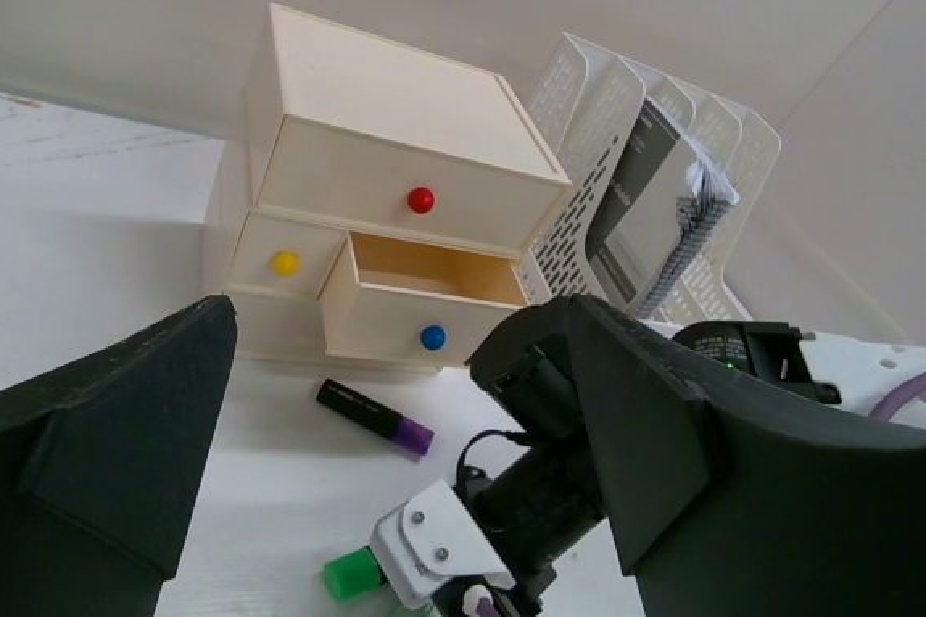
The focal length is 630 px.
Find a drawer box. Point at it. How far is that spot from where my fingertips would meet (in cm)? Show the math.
Where the fingertips would meet: at (396, 308), depth ≈ 14.9 cm
Drawer box: at (361, 118), depth ≈ 42.0 cm
Ahead = object depth − fingertip depth = 42.0 − 14.9 = 27.1 cm
Right of the fingertips ≈ -3.4 cm
Down from the fingertips ≈ -9.7 cm
Distance = √(ahead² + right² + down²) = √(27.1² + (-3.4)² + (-9.7)²) = 29.0 cm
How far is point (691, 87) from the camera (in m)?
0.778
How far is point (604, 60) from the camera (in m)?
0.732
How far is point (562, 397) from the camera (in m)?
0.333
